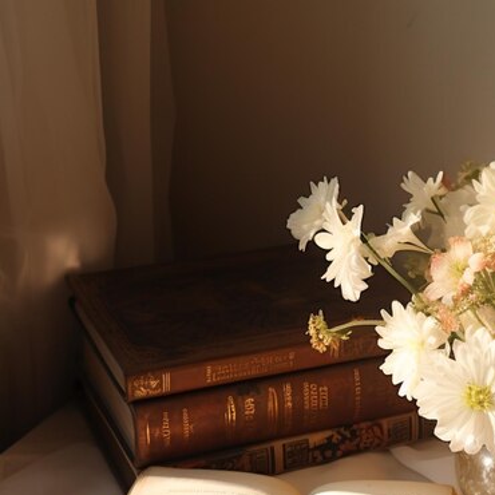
1. How far is the dark book cover near [220, 320] from where the picture was taken?
[A] 105 in
[B] 70 in
[C] 47 in
[D] 31 in
[C]
